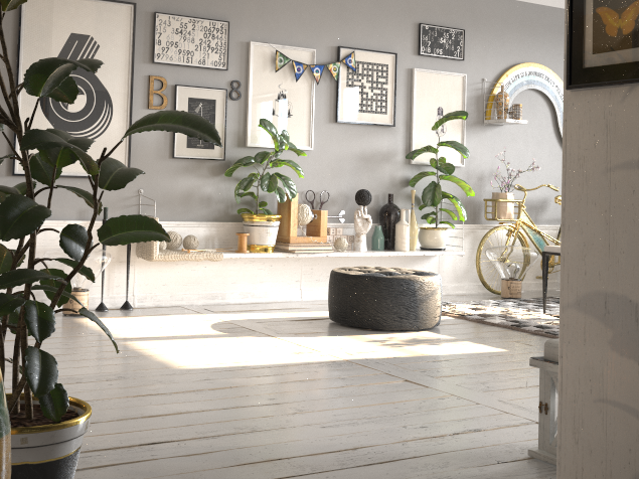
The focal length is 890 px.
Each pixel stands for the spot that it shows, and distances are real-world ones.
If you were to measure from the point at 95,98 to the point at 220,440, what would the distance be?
346 centimetres

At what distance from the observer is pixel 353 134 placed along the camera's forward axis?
23.4 feet

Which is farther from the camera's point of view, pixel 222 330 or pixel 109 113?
pixel 109 113

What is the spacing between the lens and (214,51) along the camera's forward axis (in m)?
6.39

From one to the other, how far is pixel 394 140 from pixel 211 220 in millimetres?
1793

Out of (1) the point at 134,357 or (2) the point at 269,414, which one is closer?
(2) the point at 269,414

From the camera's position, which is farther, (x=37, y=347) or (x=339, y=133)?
(x=339, y=133)

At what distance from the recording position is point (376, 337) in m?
5.37

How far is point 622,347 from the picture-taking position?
8.23 feet

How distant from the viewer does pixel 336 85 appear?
23.0 ft

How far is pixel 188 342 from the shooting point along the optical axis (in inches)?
194

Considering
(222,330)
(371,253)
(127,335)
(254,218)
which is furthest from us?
(371,253)

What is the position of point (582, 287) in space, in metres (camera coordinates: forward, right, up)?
(2.61, 0.74, -0.13)

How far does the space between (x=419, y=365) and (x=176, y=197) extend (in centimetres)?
250

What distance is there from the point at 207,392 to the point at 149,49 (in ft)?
10.4

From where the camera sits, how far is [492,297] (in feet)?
25.2

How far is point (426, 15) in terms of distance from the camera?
7.47 m

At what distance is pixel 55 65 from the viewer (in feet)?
6.89

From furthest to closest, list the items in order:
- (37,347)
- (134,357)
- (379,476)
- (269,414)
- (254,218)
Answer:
(254,218) → (134,357) → (269,414) → (379,476) → (37,347)

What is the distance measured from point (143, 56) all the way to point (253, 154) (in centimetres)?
112

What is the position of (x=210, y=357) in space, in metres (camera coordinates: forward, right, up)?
(4.52, -0.55, -0.59)

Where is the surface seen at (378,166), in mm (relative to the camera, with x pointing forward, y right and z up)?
(7296, 483, 598)

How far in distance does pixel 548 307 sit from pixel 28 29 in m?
4.29
